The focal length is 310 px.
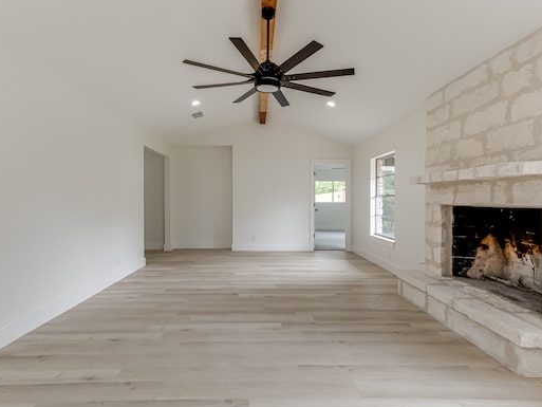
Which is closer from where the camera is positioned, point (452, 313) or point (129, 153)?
point (452, 313)

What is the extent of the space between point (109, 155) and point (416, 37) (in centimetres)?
379

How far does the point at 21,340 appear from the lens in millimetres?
2452

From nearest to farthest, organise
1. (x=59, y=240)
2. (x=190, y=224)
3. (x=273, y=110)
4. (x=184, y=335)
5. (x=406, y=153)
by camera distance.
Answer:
(x=184, y=335) < (x=59, y=240) < (x=406, y=153) < (x=273, y=110) < (x=190, y=224)

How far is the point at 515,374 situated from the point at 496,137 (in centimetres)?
178

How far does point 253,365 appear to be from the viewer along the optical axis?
2.12 m

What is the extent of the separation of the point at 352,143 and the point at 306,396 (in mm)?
5741

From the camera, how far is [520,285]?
2.87 m

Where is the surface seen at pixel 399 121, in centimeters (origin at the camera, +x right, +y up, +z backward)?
(194, 124, -464)

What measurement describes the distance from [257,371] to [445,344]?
1.52 m

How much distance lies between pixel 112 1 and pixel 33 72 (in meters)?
1.08

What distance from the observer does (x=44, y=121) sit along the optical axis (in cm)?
281

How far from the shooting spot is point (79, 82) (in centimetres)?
326

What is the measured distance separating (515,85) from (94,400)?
3612 millimetres

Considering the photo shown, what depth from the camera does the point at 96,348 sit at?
2.35m

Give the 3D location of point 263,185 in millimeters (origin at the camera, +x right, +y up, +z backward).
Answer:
(-175, 411, -6946)

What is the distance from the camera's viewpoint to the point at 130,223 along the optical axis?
4.78 m

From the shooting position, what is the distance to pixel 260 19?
285cm

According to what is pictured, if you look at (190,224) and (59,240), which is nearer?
(59,240)

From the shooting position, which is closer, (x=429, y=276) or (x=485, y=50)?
(x=485, y=50)

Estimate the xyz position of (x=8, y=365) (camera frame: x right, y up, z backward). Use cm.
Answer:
(-181, -112, -209)

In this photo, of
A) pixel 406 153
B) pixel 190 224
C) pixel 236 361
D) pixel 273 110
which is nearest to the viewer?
pixel 236 361

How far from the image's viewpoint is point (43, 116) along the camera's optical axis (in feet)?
9.18
